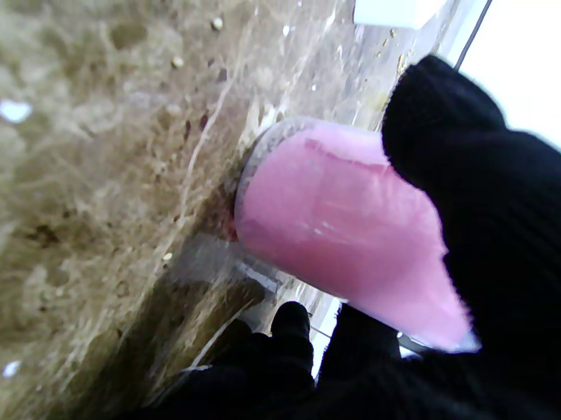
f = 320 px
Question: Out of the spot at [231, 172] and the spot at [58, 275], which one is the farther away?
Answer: The spot at [231, 172], I'd say.

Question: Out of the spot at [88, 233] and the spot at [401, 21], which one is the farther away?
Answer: The spot at [401, 21], I'd say.

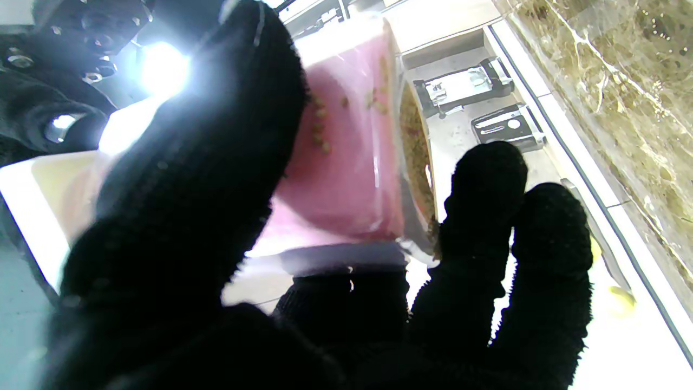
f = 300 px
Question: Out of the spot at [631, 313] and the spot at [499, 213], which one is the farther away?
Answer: The spot at [631, 313], I'd say.

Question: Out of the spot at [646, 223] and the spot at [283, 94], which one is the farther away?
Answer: The spot at [646, 223], I'd say.

